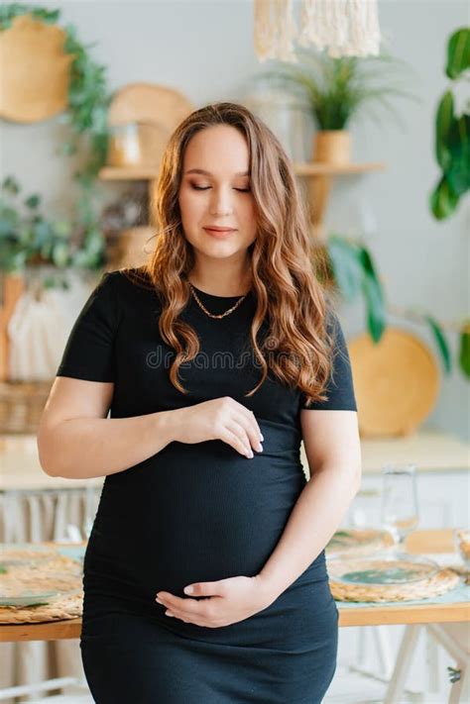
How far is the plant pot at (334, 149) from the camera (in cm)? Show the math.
Edge pixels: (313, 148), (350, 148)
Actual size ≈ 12.6 cm
Apparent size = 350 − 313 = 37 px
Focal length ≈ 1150 px
Distance from the camera = focal length × actual size ÷ apparent size = 1150 × 12.6 ÷ 37 = 391.6 cm
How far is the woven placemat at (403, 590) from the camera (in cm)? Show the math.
Edge pixels: (332, 595), (459, 582)
Actual size ≈ 21.3 cm
Apparent size = √((459 − 332)² + (595 − 582)²) = 128 px
Distance from the camera = focal length × actual size ÷ apparent size = 1150 × 21.3 ÷ 128 = 191.4 cm
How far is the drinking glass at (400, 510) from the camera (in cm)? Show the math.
Edge pixels: (400, 467), (400, 544)
Actual size ≈ 13.5 cm
Apparent size = 544 − 467 = 77 px
Distance from the camera = focal length × actual size ÷ apparent size = 1150 × 13.5 ÷ 77 = 201.6 cm
